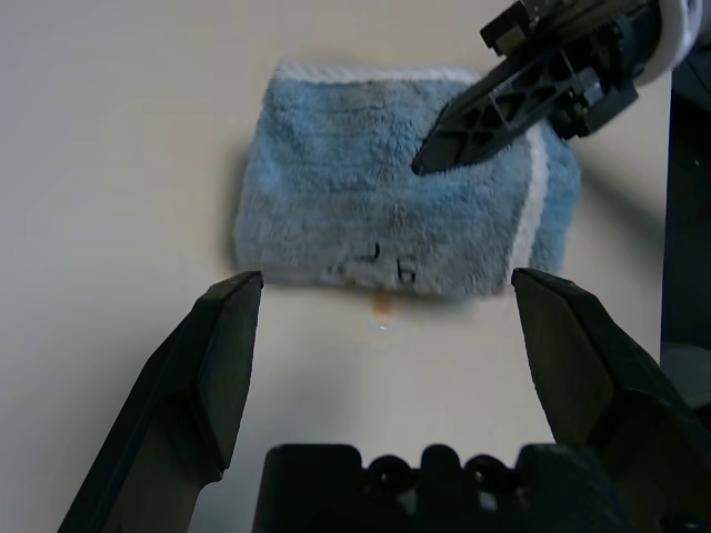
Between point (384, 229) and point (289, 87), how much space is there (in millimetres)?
90

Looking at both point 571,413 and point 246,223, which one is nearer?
point 571,413

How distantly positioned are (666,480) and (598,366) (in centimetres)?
2.0

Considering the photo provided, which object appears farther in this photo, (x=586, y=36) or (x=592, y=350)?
(x=586, y=36)

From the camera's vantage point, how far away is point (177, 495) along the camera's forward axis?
0.078 metres

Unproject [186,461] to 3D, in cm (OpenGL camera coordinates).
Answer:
(-3.2, -3.6, -8.1)

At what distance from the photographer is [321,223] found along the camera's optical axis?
22.5cm

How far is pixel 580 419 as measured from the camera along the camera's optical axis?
85 mm

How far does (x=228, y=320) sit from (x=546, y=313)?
0.241 ft

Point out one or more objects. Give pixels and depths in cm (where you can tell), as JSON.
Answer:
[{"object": "rag", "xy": [389, 211], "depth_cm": 22.0}, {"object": "water", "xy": [380, 307]}]

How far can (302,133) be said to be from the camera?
22.7 centimetres

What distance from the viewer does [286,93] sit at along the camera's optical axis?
0.228 m

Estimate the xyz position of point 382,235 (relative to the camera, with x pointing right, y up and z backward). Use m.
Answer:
(0.014, 0.017, -0.222)

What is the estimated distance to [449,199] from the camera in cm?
21.8

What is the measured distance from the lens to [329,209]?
225 millimetres

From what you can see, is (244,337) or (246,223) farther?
(246,223)

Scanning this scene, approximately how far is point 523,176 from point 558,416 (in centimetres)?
15.0

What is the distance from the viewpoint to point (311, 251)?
0.743ft
